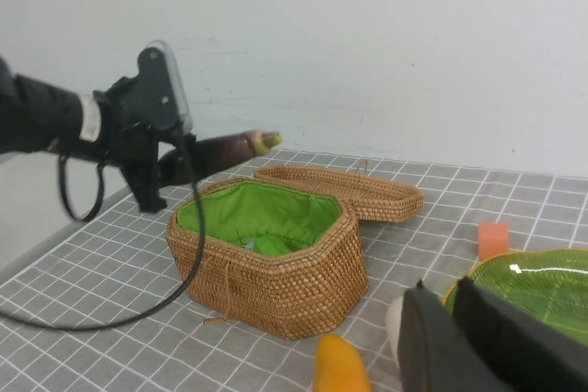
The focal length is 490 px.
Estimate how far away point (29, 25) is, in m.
1.25
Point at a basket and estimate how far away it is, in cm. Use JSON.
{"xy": [291, 292], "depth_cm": 56.7}
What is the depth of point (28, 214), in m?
1.17
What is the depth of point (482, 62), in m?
0.76
